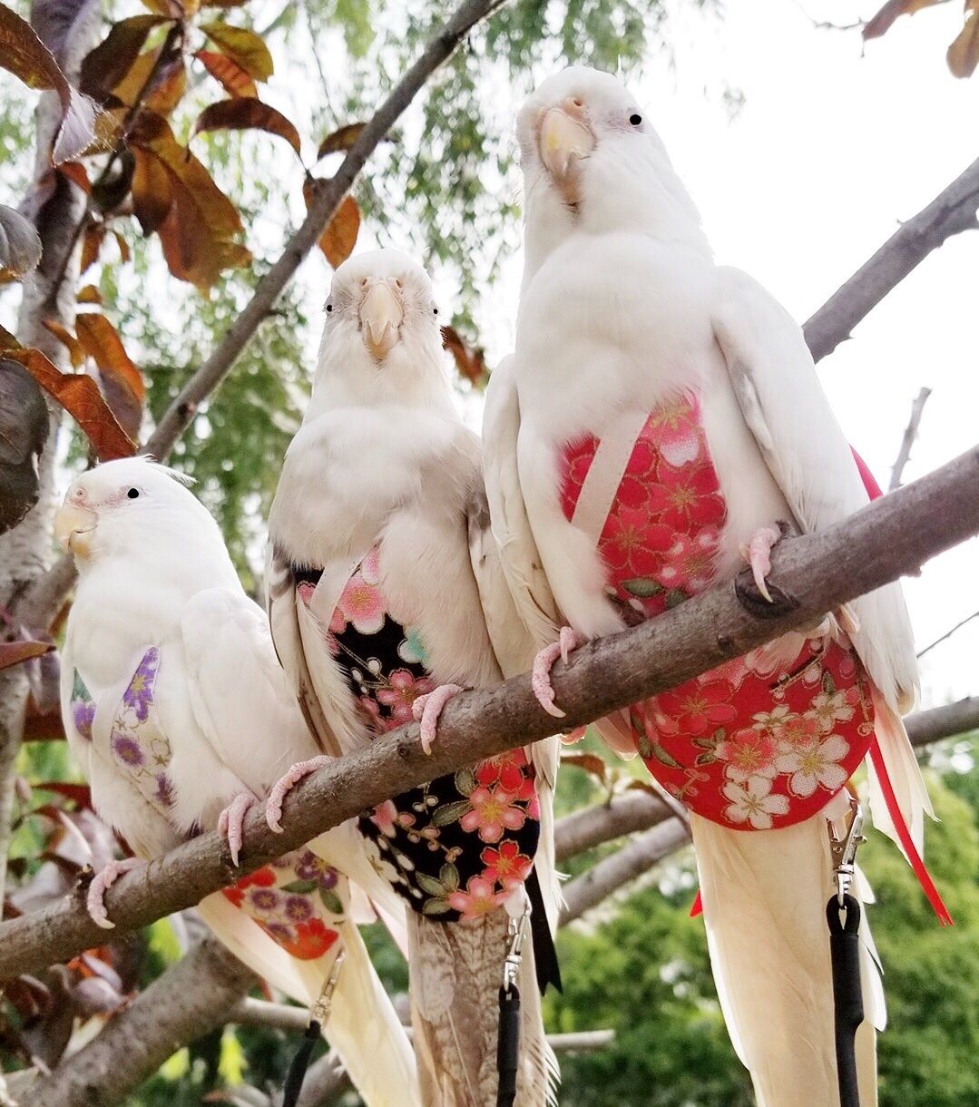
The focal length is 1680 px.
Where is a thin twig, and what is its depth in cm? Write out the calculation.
Position in the image: (908, 438)
Opposite edges: (890, 491), (925, 388)
Apparent size = √((925 - 890)² + (491 - 388)²) = 109 px
Real size ≈ 2.9 cm
Distance from the camera = focal length × real size / apparent size = 1680 × 2.9 / 109 = 44.7 cm
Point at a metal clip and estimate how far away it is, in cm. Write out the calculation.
Position in the image: (846, 850)
Opposite edges: (839, 905), (855, 800)
Apparent size = √((855 - 839)² + (905 - 800)²) = 106 px
Real size ≈ 2.2 cm
Distance from the camera = focal length × real size / apparent size = 1680 × 2.2 / 106 = 34.9 cm
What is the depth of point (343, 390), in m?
0.416
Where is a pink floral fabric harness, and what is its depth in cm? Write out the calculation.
Position in the image: (737, 703)
Opposite edges: (627, 444), (799, 819)
Apparent size = √((799 - 627)² + (819 - 444)²) = 413 px
Real size ≈ 8.8 cm
Distance from the camera = focal length × real size / apparent size = 1680 × 8.8 / 413 = 35.8 cm
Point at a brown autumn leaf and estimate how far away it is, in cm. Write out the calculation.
Position in the image: (80, 404)
Opposite edges: (23, 347), (131, 456)
Apparent size = √((131 - 23)² + (456 - 347)²) = 153 px
Real size ≈ 3.9 cm
Distance from the camera = focal length × real size / apparent size = 1680 × 3.9 / 153 = 42.8 cm
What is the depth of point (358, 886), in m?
0.446
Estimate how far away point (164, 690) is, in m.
0.434
